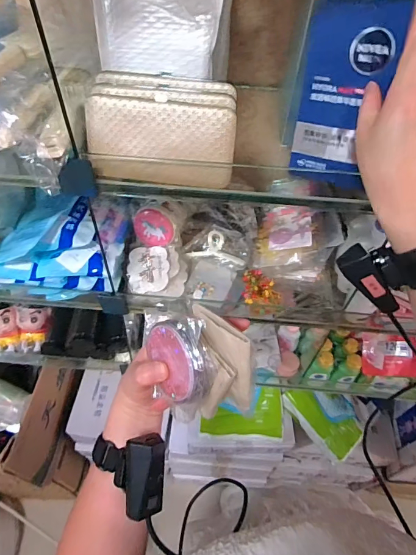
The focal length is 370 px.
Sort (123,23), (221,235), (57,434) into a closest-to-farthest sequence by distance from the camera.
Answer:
(123,23) < (221,235) < (57,434)

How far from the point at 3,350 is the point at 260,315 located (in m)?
0.579

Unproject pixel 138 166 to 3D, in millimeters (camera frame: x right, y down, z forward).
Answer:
(-73, -118, 393)

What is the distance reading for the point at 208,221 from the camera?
641mm

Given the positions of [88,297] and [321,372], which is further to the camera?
[321,372]

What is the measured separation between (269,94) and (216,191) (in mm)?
266

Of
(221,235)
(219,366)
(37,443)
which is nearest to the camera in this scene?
(219,366)

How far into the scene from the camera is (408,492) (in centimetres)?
111.2

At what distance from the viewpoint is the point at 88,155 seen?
1.287 feet

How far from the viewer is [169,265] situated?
0.611 m

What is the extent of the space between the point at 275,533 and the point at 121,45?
18.66 inches

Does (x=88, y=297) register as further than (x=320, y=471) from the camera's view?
No

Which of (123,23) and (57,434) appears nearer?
(123,23)

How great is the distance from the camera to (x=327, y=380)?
77.5 centimetres

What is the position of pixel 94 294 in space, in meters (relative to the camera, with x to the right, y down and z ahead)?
(-0.180, 0.028, 0.592)

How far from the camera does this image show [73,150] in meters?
0.373

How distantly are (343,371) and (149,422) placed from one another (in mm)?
479

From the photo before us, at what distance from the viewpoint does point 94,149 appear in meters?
0.390

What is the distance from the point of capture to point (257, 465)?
1.072m

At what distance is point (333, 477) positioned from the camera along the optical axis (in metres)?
1.083

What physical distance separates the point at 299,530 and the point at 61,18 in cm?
62.3

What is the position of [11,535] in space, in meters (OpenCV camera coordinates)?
(-0.565, 0.742, 1.068)

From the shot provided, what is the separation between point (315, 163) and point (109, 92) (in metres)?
0.229
